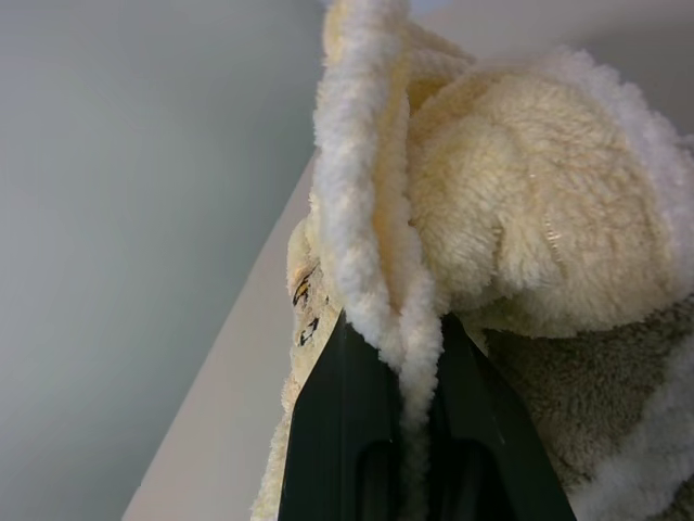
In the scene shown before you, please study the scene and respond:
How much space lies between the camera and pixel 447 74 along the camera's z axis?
0.321ft

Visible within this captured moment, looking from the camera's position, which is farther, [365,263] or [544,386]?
[544,386]

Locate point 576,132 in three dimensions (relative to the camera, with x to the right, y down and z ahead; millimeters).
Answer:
(40, -22, 73)

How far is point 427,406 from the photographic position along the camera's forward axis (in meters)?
0.063

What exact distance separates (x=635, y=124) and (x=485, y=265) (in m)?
0.035

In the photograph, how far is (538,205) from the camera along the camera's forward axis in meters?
0.072

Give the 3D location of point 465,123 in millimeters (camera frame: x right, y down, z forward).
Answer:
(23, -26, 81)

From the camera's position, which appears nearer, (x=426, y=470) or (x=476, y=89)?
(x=426, y=470)

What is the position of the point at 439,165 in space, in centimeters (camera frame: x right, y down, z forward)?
(1.7, -1.7, 7.7)

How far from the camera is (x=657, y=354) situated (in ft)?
0.268

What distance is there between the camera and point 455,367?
0.063m

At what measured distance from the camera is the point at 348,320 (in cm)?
6.5

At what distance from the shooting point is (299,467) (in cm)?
5.8

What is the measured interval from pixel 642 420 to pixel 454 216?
56 millimetres

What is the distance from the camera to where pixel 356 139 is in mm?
63

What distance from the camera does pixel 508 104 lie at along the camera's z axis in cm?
8.0

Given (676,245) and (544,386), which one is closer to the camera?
(676,245)

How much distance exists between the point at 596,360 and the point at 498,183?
0.044 m

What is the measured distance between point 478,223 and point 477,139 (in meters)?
0.017

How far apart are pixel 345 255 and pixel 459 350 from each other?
0.023 m

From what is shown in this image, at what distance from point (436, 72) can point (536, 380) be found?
72 mm
